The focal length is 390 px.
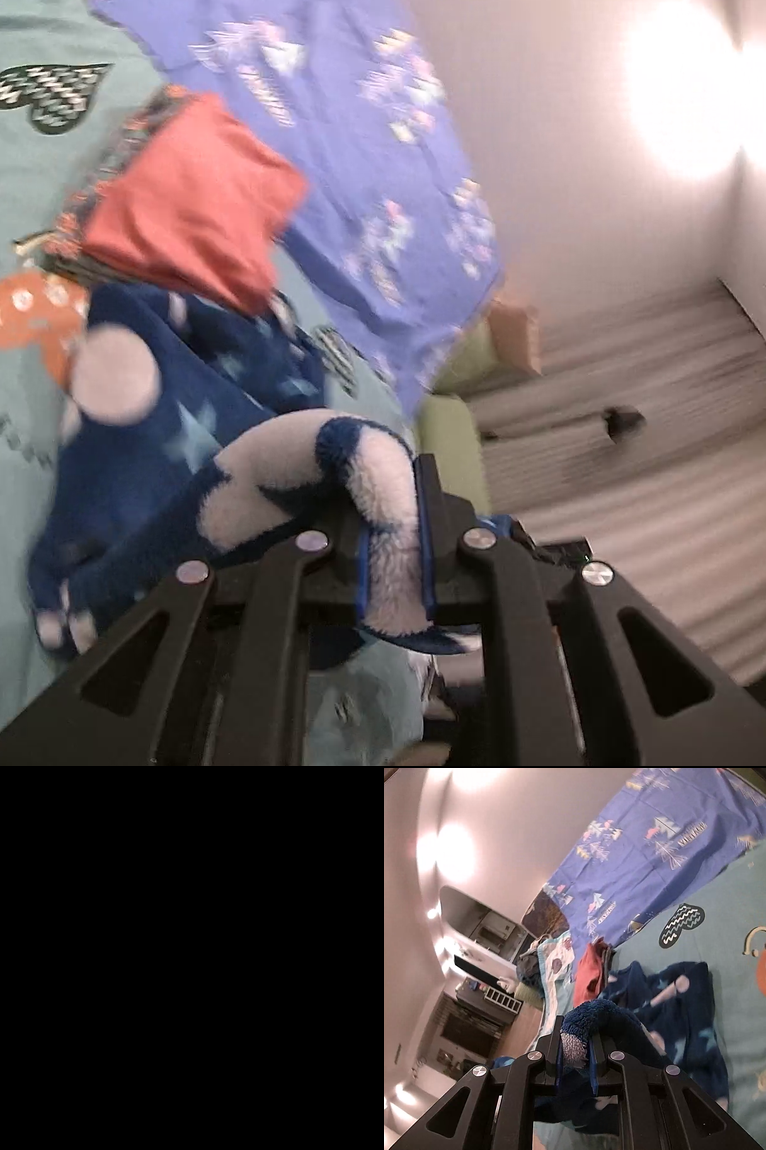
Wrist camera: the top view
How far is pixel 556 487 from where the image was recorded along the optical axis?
1475mm

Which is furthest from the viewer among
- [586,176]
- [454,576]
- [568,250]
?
[568,250]

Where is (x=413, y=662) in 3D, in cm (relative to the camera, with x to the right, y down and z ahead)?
(6.1, 60.2, 67.1)

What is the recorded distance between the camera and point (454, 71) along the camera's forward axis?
2.978 ft

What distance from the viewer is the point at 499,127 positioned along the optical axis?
106.8 cm

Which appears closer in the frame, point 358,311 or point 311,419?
point 311,419

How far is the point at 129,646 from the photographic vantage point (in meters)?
0.046

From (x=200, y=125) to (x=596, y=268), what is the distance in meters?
1.761

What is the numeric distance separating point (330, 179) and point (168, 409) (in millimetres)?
711

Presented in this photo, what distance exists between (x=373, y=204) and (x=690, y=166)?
4.765 feet

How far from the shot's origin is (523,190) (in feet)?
4.153

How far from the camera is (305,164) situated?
696 mm

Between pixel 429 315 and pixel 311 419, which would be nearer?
pixel 311 419

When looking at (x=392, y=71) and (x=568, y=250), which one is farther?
(x=568, y=250)

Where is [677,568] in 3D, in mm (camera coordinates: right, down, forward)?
(1146, 748, 1056)

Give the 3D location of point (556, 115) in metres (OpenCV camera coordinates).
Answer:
(0.603, -0.930, 1.016)

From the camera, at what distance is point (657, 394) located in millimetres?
1455

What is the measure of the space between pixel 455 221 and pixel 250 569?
130.5 centimetres

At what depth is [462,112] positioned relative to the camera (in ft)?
3.370

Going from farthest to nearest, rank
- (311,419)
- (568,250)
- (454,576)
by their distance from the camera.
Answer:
(568,250)
(311,419)
(454,576)

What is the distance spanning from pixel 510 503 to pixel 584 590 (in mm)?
1608

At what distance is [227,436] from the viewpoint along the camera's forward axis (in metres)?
0.282

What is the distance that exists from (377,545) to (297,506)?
0.090ft
